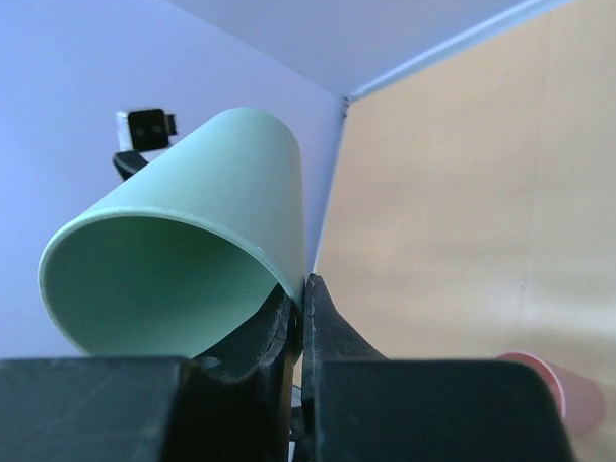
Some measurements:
1. In this picture, how far from the camera is the point at (569, 399)? Round it.
It's about 34 centimetres away.
2. I need the actual distance from the point at (576, 347) to the point at (569, 399), not the on-screen one. Round it.
Looks like 14 centimetres.
3. Need the closer of the point at (299, 292) and the point at (269, 177) to the camera.
That would be the point at (299, 292).
4. Distance of the point at (601, 438) from the lens? Round it.
About 41 centimetres.
5. How far is the point at (54, 4) from the point at (299, 292)? Round it.
Straight line: 84 centimetres.
6. At what distance from the camera does the point at (397, 194) appear? Round it.
It's 79 centimetres away.
7. What's the z-distance of the point at (54, 4) from the camera? Round it.
I'd say 71 centimetres.
